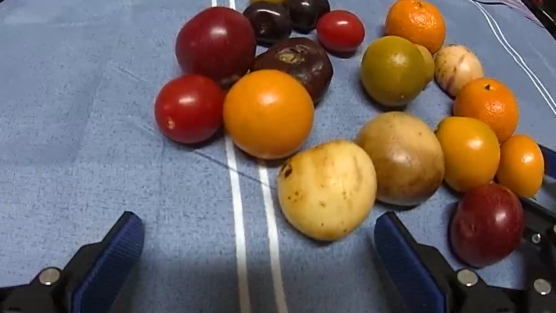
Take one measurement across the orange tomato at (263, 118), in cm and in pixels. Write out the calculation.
Physical span ≈ 3.6 cm
Opposite edges: (237, 145), (299, 83)
Span in the image = √((299 - 237)² + (145 - 83)²) = 88 px
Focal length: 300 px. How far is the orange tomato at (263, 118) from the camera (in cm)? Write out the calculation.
Distance from the camera = focal length × physical span / span in the image = 300 × 3.6 / 88 = 12.3 cm
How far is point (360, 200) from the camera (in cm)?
9.9
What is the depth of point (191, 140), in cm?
12.8
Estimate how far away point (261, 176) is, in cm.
13.2
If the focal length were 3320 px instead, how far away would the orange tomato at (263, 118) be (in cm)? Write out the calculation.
Distance from the camera = focal length × physical span / span in the image = 3320 × 3.6 / 88 = 135.8 cm
